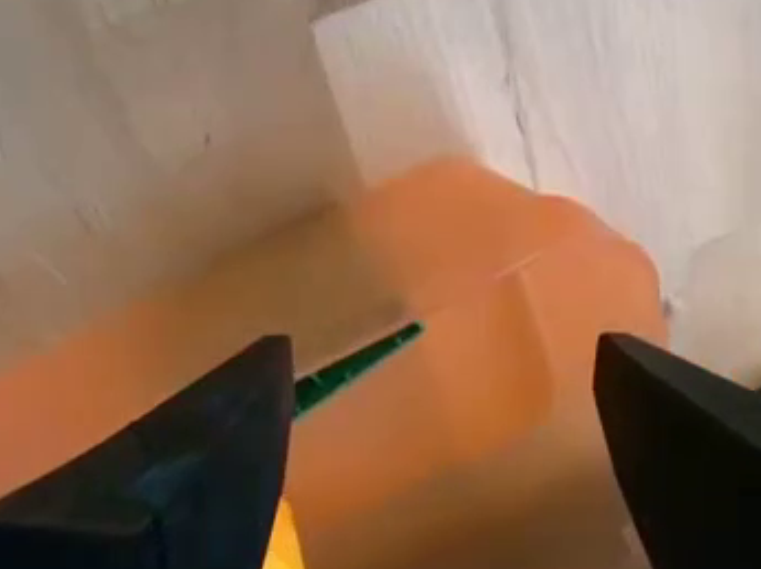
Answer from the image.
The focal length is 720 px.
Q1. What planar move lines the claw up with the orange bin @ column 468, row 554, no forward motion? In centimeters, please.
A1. Right 1.9 cm; down 12.9 cm

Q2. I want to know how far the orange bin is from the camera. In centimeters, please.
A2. About 25.0 cm

